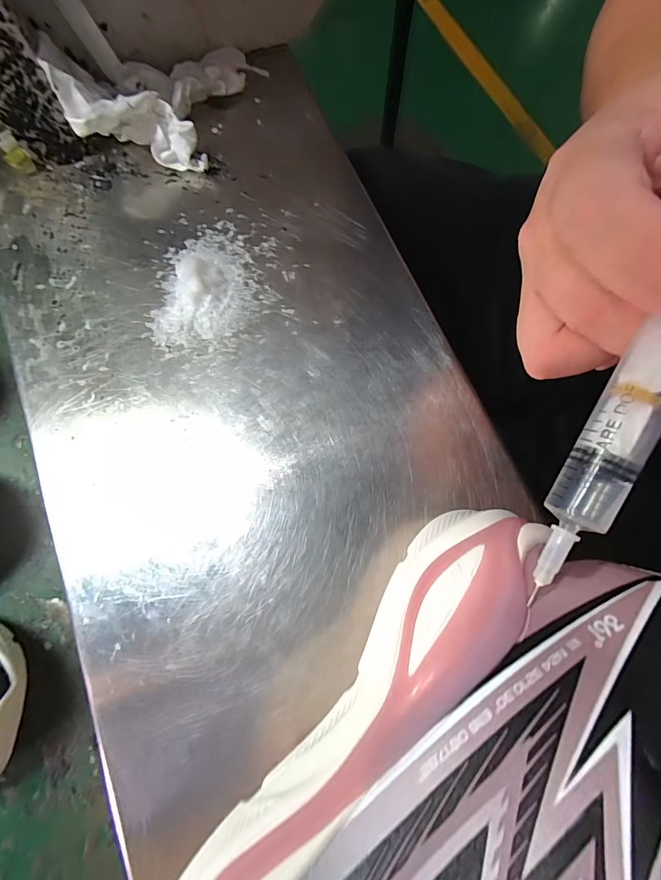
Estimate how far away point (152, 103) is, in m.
0.218
